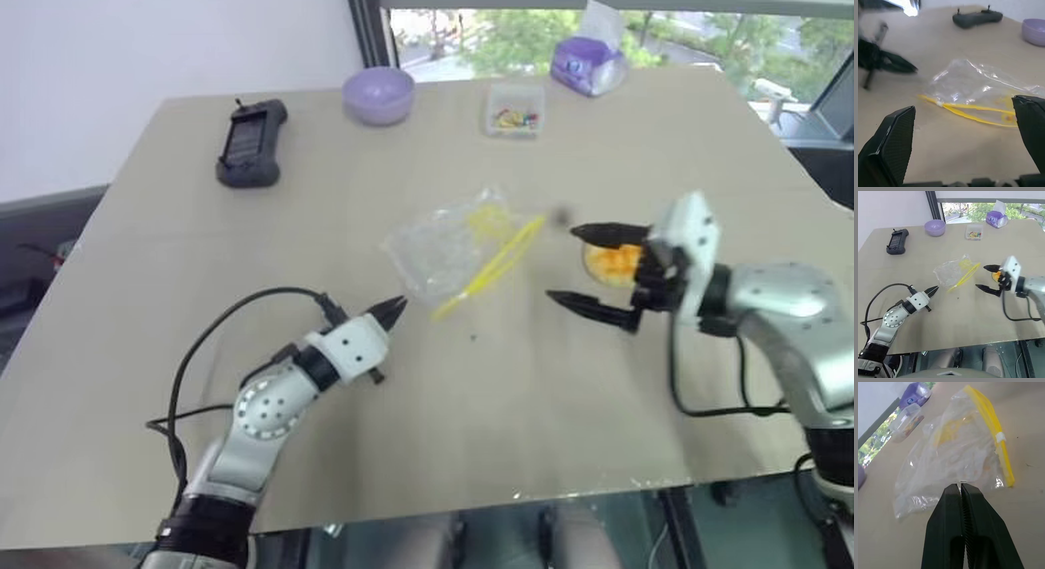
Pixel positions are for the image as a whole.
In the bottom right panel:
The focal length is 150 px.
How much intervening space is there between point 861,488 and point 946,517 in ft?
1.241

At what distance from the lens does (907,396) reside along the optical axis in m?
0.467

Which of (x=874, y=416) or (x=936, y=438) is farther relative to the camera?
(x=874, y=416)

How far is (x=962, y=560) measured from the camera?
0.063 m

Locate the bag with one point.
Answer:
(957, 453)

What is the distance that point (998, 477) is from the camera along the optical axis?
12.5 centimetres

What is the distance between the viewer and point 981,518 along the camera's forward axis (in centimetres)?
6.6

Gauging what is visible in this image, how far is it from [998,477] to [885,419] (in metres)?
0.725

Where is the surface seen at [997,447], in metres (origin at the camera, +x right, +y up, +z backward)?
(0.038, 0.023, -0.130)

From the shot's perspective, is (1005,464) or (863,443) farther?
(863,443)

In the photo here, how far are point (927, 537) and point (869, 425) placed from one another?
0.745 metres

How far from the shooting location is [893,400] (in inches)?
27.78

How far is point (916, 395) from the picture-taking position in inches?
18.37

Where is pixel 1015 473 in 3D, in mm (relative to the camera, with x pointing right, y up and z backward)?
(50, 1, -121)

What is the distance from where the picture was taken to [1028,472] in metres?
0.117

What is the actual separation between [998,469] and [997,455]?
0.013 meters

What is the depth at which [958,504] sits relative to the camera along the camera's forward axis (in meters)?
0.072

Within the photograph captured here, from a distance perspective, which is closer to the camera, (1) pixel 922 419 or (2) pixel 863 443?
(1) pixel 922 419
